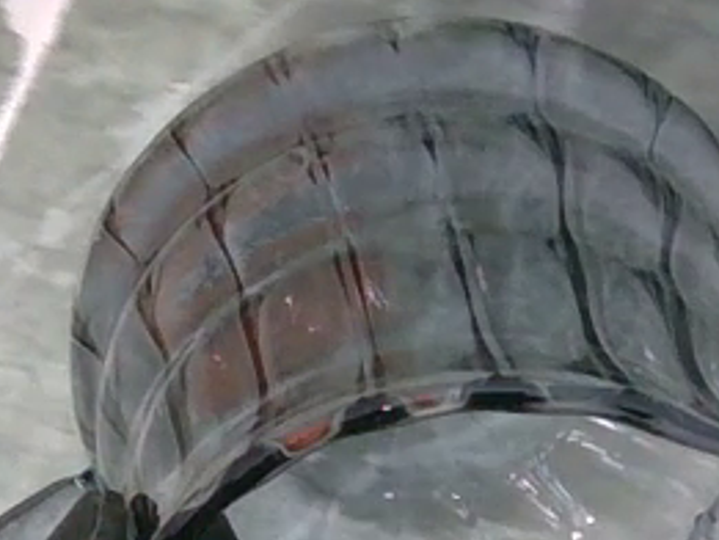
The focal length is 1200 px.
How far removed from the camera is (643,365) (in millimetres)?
135

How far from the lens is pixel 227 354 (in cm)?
13.8

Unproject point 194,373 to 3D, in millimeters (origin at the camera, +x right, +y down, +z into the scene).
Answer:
(-20, 12, 140)

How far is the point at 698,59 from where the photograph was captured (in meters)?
0.220

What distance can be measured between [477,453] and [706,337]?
0.147 ft

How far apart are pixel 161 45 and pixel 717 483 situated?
0.382ft

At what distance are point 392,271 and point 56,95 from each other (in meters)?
0.099

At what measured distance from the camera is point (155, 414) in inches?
5.65

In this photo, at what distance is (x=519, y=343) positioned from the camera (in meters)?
0.128

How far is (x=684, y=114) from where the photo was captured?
179 millimetres

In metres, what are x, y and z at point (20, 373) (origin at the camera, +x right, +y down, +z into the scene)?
(-0.066, 0.020, 0.224)

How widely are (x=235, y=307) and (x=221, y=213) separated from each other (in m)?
0.019

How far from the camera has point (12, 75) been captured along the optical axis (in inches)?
8.29

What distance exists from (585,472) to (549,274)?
0.053 meters

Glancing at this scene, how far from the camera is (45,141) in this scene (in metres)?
0.214

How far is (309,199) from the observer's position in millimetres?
151

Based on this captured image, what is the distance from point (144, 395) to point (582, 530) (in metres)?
0.072

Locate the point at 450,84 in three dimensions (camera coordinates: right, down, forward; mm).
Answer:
(11, -24, 165)
